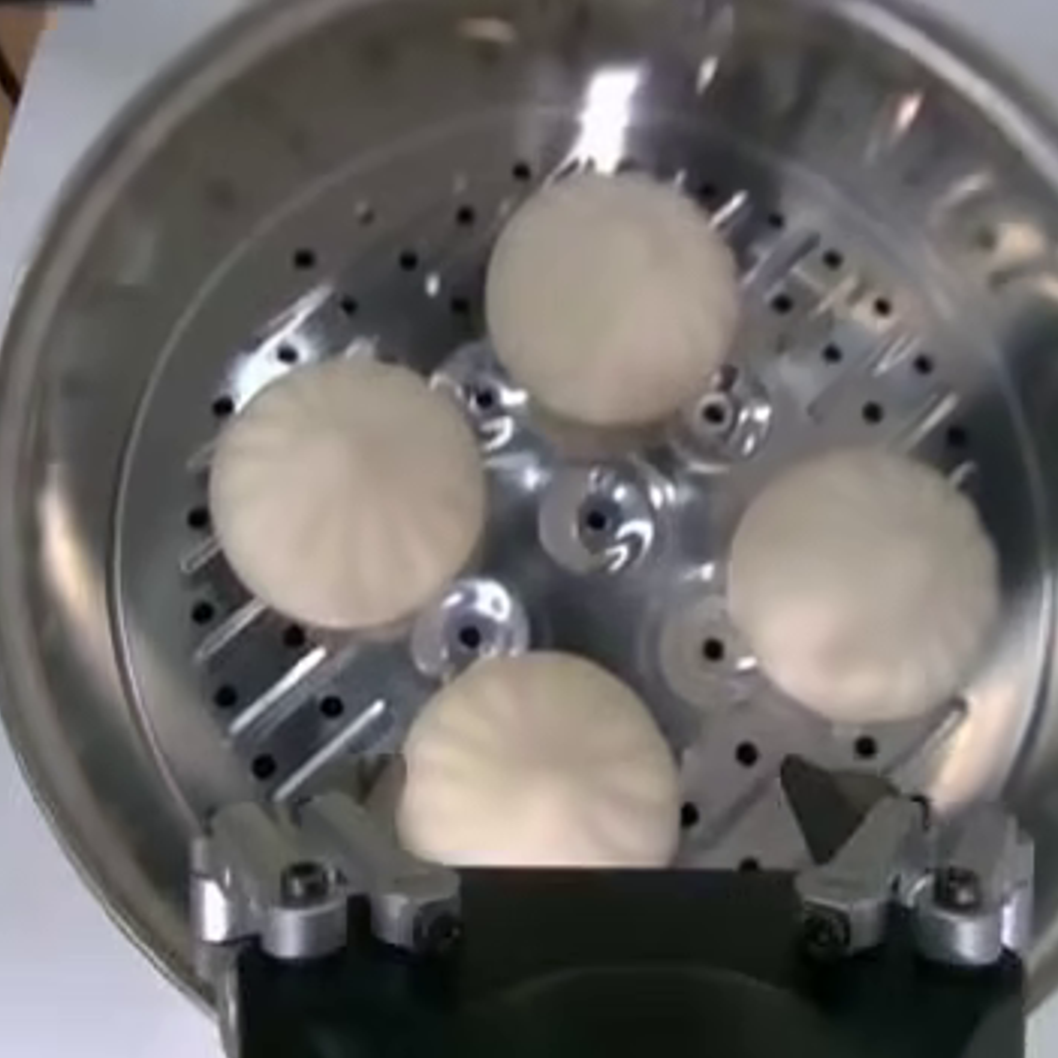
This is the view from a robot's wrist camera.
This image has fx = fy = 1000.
Is the breadth of the buns at column 345, row 489 smaller than 2 in?
no
